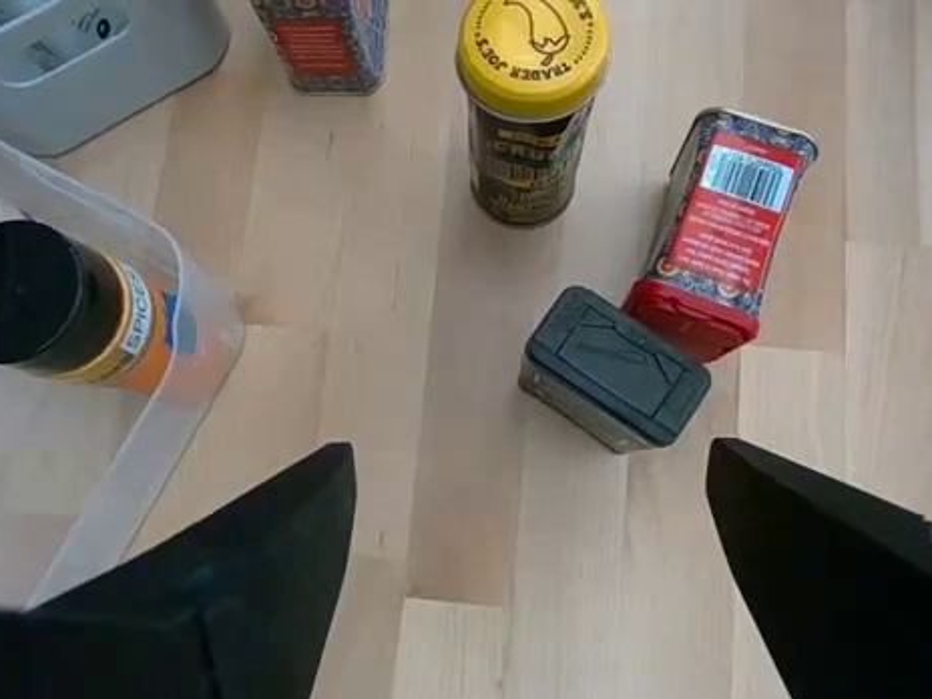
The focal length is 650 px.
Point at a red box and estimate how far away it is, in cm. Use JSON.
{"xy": [718, 231], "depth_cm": 23.5}
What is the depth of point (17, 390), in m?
0.308
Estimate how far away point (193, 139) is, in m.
0.326
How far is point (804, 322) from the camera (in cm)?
29.5
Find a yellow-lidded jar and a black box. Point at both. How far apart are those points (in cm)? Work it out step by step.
Yellow-lidded jar: at (529, 105), depth ~ 20.7 cm
Black box: at (615, 370), depth ~ 21.6 cm
Offset in the image plane ~ 8.9 cm
Depth offset = 21.6 - 20.7 = 0.9 cm
Total distance = sqrt(offset in the image plane**2 + depth offset**2) = sqrt(8.9**2 + 0.9**2) = 8.9 cm
